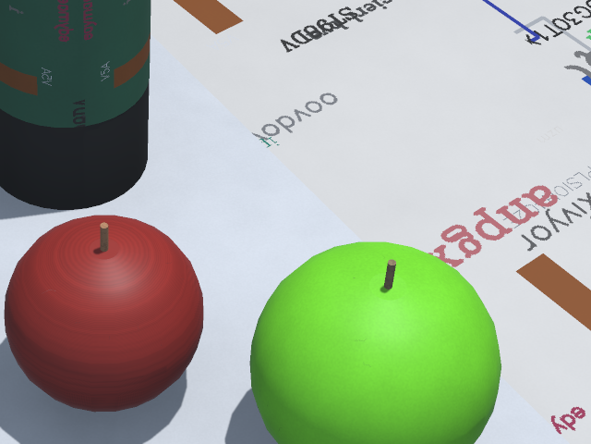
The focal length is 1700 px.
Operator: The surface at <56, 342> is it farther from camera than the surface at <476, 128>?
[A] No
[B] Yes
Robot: [A] No
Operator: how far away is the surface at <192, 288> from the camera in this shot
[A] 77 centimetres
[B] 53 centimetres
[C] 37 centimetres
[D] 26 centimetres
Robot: [B] 53 centimetres
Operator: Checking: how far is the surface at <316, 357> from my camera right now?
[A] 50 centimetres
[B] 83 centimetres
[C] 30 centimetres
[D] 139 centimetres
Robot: [A] 50 centimetres
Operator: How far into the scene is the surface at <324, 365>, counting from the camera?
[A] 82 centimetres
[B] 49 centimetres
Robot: [B] 49 centimetres
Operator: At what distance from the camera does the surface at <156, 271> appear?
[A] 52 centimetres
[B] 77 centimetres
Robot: [A] 52 centimetres
